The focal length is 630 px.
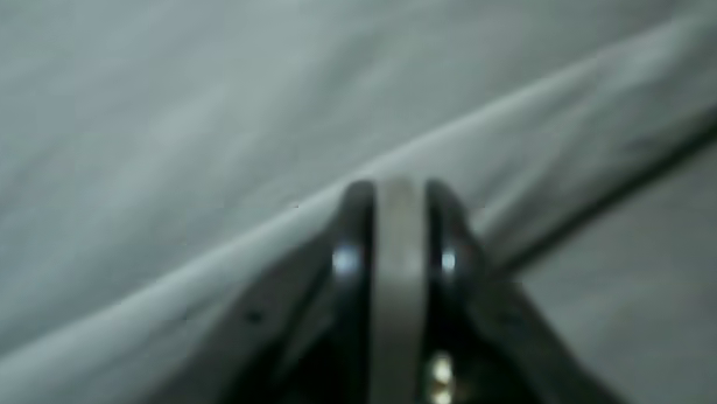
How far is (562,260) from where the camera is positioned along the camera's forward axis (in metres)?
0.149

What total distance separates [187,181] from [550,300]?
9.1 cm

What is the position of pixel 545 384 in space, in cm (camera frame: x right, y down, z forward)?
(2.1, 2.1, 7.0)

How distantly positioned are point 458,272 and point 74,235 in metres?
0.100

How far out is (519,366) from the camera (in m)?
0.073

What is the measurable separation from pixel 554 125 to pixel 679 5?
0.044 m

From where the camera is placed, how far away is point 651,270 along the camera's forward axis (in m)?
0.149

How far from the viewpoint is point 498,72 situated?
156mm

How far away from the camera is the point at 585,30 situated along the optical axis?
15.7cm

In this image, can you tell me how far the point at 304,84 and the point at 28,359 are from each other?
0.296 feet

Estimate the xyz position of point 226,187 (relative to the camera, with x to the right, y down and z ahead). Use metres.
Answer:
(-0.031, -0.003, 0.152)

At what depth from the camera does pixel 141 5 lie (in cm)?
15.9

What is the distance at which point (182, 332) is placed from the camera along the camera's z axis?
0.147m

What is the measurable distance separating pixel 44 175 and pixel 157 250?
0.105ft

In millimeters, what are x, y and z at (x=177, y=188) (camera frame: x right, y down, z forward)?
(-42, -3, 152)

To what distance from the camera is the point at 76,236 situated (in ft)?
0.494

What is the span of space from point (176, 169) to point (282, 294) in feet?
0.243

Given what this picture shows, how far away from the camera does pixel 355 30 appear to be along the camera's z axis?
15.8 centimetres
